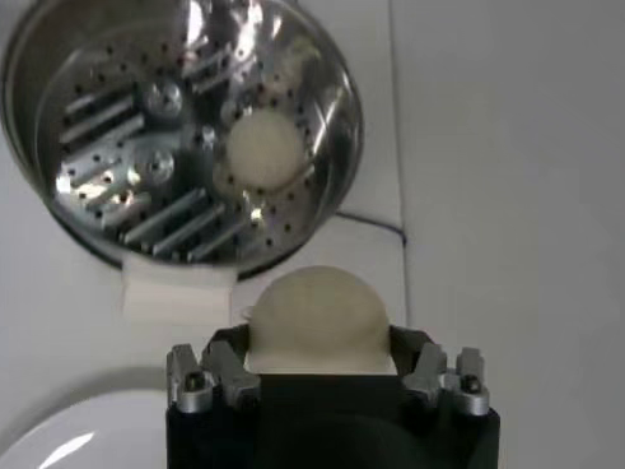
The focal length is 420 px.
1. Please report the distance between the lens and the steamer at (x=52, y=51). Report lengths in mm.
The camera is 358mm from the steamer at (x=52, y=51).
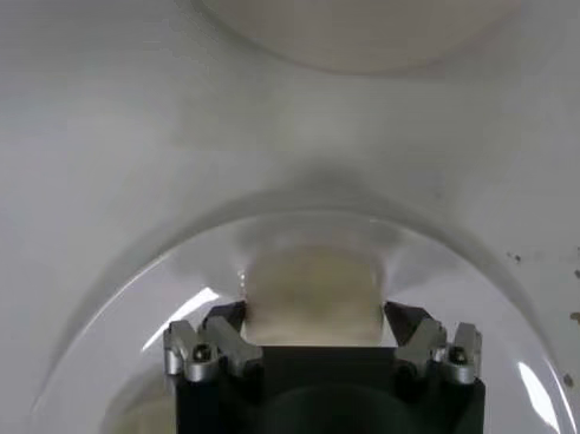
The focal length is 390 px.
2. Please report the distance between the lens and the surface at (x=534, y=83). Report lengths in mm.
The camera is 276mm from the surface at (x=534, y=83).
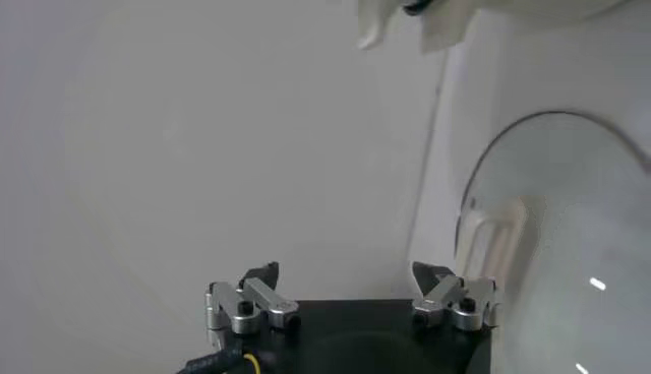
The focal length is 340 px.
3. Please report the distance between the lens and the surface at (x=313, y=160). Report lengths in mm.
The camera is 632mm from the surface at (x=313, y=160).
